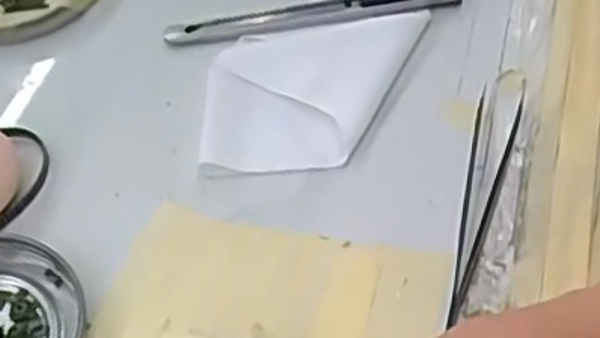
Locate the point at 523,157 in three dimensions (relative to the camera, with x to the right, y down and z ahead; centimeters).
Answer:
(8.4, -0.4, 31.8)

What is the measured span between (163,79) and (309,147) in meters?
0.07

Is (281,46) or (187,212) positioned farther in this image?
(281,46)

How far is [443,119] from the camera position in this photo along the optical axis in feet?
1.09

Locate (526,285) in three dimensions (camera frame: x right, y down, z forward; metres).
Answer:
(0.076, 0.040, 0.283)

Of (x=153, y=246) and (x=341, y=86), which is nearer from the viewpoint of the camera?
(x=153, y=246)

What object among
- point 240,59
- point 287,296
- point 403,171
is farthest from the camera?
point 240,59

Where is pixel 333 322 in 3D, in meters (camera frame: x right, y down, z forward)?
(0.011, 0.050, 0.282)

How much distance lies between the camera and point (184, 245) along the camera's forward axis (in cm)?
31.1

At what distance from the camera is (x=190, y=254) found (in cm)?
30.8

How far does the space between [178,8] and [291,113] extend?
3.34 inches

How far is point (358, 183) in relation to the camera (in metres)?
0.32

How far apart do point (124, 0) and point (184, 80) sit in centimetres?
6.3

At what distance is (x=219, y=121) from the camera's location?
1.119 feet

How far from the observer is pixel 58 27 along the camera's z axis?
0.39 meters

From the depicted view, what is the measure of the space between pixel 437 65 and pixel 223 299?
133 millimetres

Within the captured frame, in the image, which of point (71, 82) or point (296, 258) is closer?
point (296, 258)

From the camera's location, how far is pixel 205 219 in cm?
31.8

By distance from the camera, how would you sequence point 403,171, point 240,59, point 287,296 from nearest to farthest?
point 287,296 < point 403,171 < point 240,59

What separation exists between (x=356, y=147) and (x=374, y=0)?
0.08 meters

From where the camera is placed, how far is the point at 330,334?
280 mm

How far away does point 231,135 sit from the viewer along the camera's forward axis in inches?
13.20
